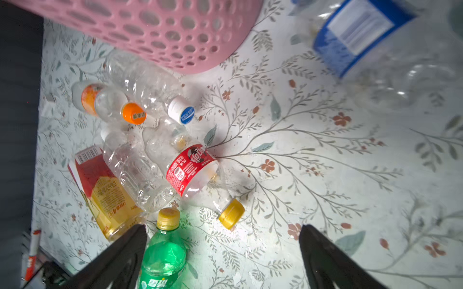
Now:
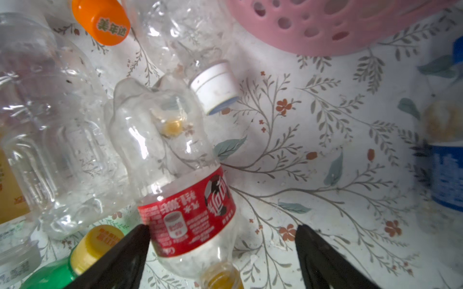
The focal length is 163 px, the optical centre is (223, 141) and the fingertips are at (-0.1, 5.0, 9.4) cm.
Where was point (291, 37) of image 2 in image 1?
[210, 59]
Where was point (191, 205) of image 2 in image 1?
[182, 161]
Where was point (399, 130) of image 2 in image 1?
[301, 55]
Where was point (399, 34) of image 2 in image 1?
[266, 9]
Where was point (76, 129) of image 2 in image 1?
[137, 160]
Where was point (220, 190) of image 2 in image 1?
[198, 152]
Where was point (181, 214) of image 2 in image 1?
[179, 167]
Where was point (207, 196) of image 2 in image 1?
[189, 156]
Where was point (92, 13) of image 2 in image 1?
[129, 114]
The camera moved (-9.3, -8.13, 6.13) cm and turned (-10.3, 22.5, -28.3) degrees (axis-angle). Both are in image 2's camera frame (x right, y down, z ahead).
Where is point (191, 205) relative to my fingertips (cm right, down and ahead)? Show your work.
Match in image 1: (182, 161)
Lens distortion: small
With the camera's turn undone = (182, 161) rotated by (10.3, -22.5, 28.3) degrees = (106, 89)
Shift in y = 89 - 205 = -116 px
Pixels from centre = 89 - 141 = -52 px
Depth = (focal length × move down - pixels from centre × move ahead) / shift = (163 × (-8.13) - (-52) × 6.13) / (-116) = (-1325.19 - (-318.76)) / (-116) = -1006.43 / (-116) = 8.7 cm
Right of the camera ≈ -1.7 cm
Down from the camera ≈ 3.2 cm
From the fingertips = (right, down, depth) - fingertips = (-1.7, 3.2, 8.7) - (-0.1, 5.0, 9.4) = (-1.6, -1.8, -0.7) cm
Between the fingers? no
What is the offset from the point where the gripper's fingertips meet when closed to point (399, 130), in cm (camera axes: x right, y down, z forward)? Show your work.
Match in image 1: (301, 55)
Lens distortion: small
With the camera's turn undone = (301, 55) rotated by (10.3, -22.5, 28.3) degrees = (273, 62)
Shift in x = 273 - 399 = -126 px
Pixels from centre = 273 - 223 = 50 px
Depth = (focal length × move right - pixels from centre × move ahead) / shift = (163 × (-9.3) - 50 × 6.13) / (-126) = (-1515.9 - 306.5) / (-126) = -1822.4 / (-126) = 14.5 cm
Right of the camera ≈ 15.8 cm
Down from the camera ≈ -0.9 cm
From the fingertips = (right, down, depth) - fingertips = (15.8, -0.9, 14.5) - (-0.1, 5.0, 9.4) = (15.9, -5.9, 5.1) cm
Between the fingers? no
